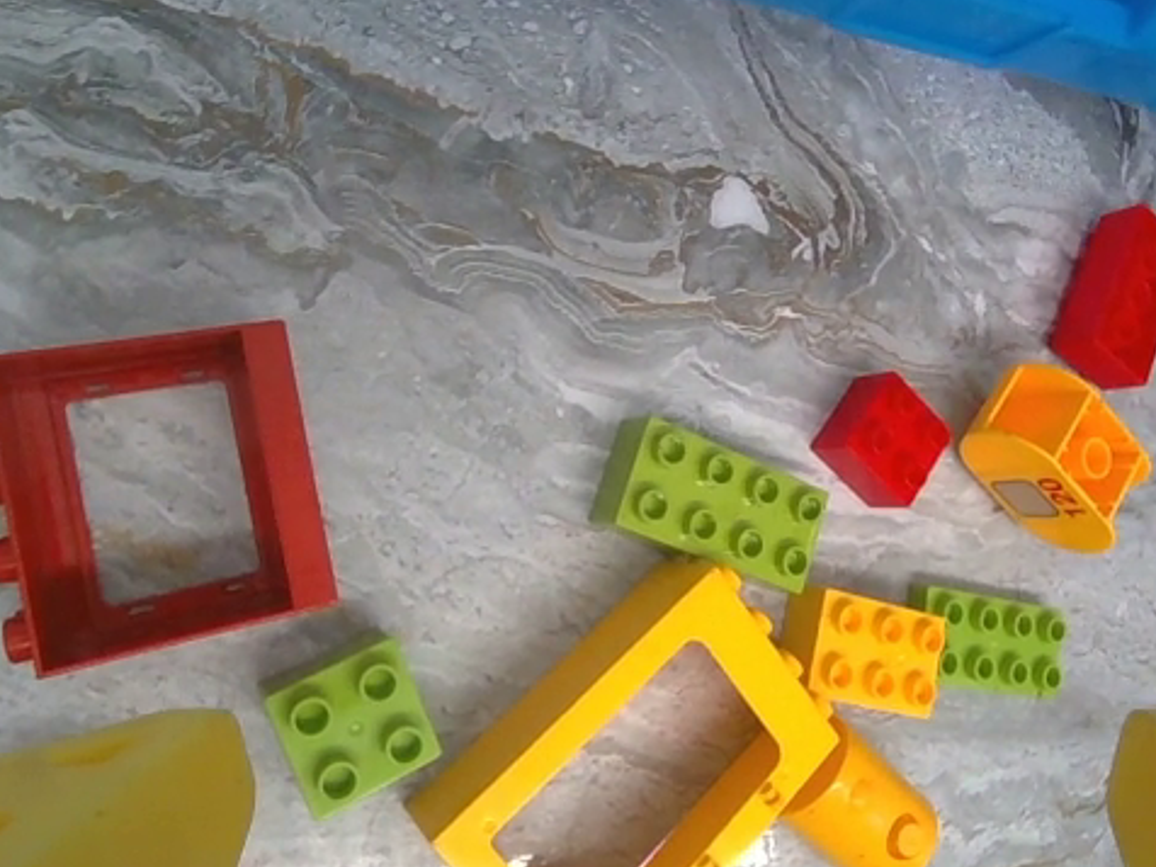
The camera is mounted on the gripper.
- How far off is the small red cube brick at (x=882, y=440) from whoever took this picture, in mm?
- around 296 mm
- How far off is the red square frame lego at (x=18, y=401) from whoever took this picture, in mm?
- around 196 mm
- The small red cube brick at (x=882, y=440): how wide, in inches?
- around 1.4 in
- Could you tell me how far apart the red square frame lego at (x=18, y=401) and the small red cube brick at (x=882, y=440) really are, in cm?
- around 22.6 cm
